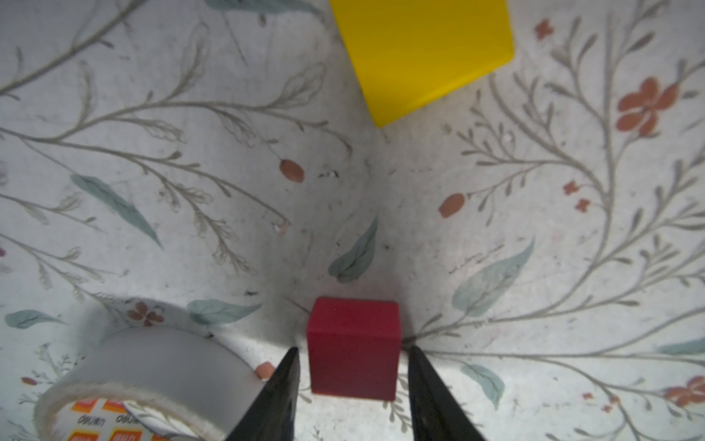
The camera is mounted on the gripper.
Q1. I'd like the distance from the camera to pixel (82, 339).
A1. 4.5 inches.

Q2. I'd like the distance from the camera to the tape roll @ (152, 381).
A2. 3.4 inches.

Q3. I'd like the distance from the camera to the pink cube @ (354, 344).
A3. 3.2 inches.

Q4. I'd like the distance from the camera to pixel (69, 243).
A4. 3.7 inches.

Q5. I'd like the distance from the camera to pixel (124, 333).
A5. 4.1 inches.

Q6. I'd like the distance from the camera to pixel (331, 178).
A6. 3.0 inches.

